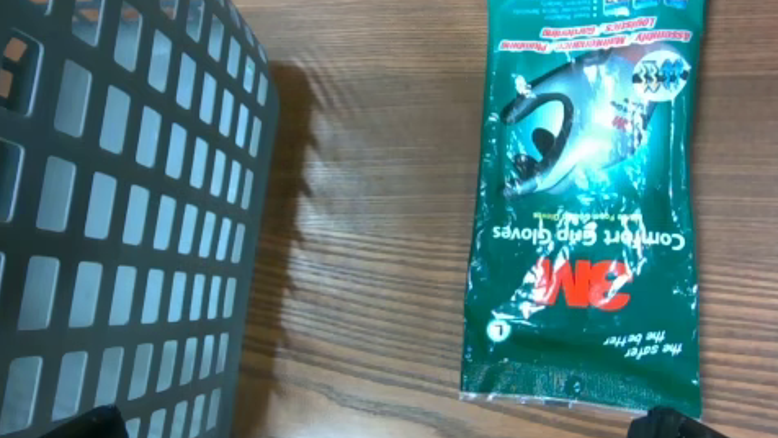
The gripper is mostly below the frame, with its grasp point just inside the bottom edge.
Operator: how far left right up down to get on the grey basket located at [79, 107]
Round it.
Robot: 12 centimeters left and 3 centimeters up should do it.
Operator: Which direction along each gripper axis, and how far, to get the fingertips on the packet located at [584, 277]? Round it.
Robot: In the gripper's frame, the offset from the fingertips to the packet located at [584, 277] is 12 centimeters right, 9 centimeters down and 22 centimeters forward.
